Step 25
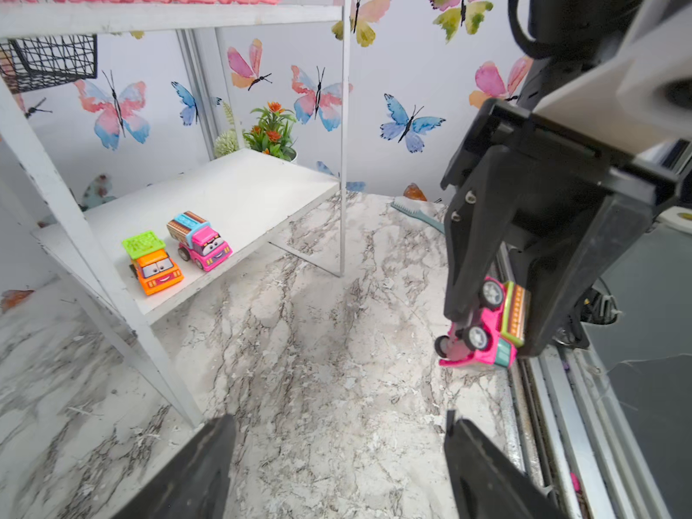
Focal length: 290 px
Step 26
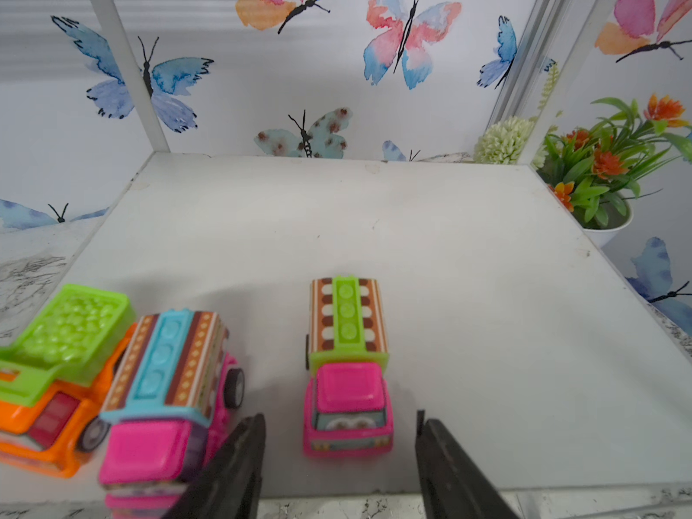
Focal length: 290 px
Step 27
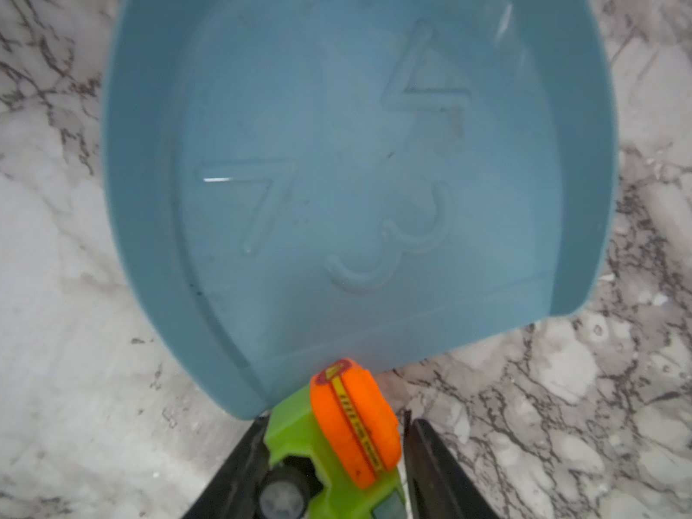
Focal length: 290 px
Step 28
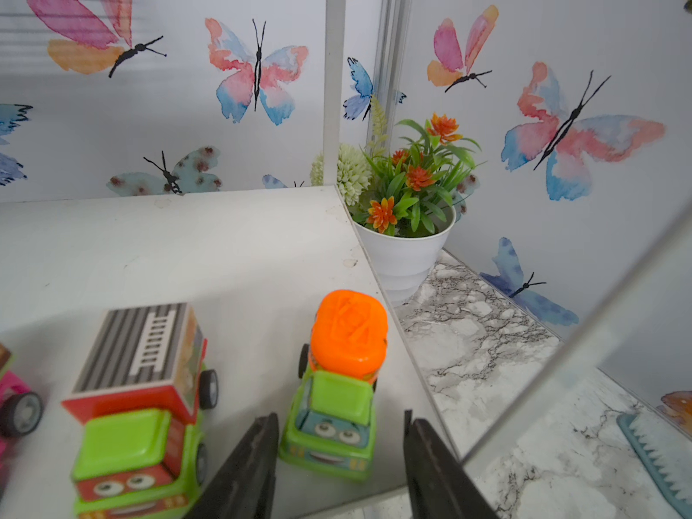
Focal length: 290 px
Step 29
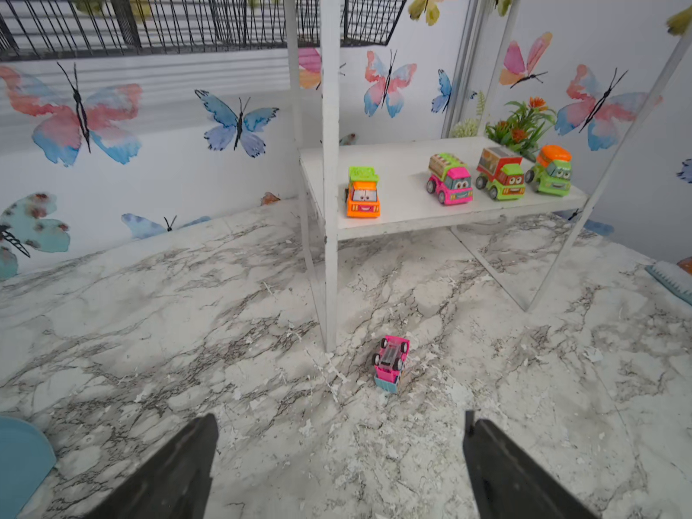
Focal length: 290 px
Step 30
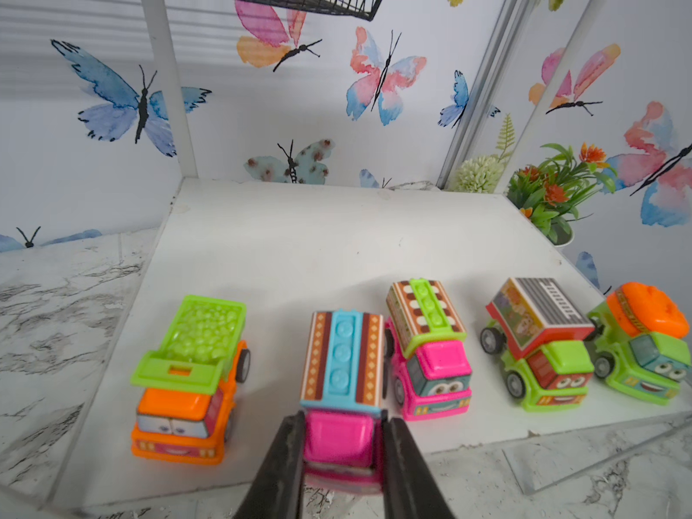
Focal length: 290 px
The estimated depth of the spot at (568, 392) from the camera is 128 mm.
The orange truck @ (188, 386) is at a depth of 88 mm.
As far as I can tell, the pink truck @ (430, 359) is 111 mm from the camera.
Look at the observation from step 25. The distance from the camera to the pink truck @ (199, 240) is 243 mm.
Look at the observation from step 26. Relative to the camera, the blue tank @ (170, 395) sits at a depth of 75 mm.
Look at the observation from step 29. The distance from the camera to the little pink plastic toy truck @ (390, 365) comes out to 310 mm.
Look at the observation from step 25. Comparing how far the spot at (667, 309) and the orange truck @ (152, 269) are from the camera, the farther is the spot at (667, 309).
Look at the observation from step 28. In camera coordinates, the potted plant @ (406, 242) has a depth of 264 mm.
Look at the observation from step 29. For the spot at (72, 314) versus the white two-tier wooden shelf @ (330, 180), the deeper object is the spot at (72, 314).
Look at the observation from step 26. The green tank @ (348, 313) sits 95 mm from the camera.
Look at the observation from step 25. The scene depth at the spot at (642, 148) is 125 mm.
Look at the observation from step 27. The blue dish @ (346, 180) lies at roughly 95 mm from the camera.
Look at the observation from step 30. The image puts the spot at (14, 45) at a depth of 256 mm.
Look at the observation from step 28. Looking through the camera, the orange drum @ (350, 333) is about 91 mm away.
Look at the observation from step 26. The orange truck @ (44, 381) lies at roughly 77 mm from the camera.
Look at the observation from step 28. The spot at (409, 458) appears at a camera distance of 86 mm.
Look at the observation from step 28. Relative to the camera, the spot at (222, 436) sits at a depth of 99 mm.
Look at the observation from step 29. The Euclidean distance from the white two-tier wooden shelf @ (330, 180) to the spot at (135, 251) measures 430 mm.
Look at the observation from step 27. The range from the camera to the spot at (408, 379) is 102 mm.
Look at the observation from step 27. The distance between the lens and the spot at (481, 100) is 97 mm.
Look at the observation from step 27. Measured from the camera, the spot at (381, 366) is 101 mm away.
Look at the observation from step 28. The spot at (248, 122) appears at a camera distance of 431 mm.
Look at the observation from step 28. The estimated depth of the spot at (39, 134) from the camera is 317 mm.
